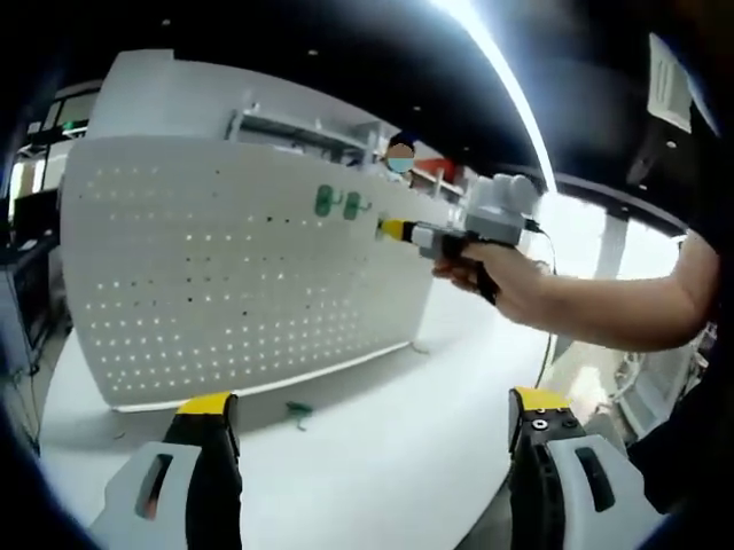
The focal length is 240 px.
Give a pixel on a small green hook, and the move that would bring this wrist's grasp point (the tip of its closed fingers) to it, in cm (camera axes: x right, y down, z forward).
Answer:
(298, 414), offset (-11.1, 16.1, 20.8)

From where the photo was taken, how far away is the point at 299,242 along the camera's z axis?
0.33 meters

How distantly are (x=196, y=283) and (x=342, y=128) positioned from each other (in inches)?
129.49

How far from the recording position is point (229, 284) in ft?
0.90

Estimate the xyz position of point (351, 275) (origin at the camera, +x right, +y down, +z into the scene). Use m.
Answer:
(-0.033, -0.008, 0.412)

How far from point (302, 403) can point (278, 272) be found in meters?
0.21

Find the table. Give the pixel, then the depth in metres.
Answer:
[379, 457], 0.280 metres

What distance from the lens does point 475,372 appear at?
0.53m

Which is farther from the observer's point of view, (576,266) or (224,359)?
(576,266)

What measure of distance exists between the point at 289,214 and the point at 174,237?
0.500ft

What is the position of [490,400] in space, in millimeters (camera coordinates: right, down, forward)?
(256, 257, 431)

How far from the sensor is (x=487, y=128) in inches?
119.14

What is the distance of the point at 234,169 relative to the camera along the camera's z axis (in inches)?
9.03

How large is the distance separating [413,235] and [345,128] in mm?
3272

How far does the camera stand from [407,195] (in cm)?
43.7

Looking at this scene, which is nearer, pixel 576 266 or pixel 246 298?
pixel 246 298

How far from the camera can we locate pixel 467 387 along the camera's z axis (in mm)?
472

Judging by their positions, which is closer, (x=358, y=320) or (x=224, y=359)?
(x=224, y=359)

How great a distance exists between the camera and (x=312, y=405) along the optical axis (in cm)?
35.9

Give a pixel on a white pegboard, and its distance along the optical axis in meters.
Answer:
[218,287], 0.264 meters
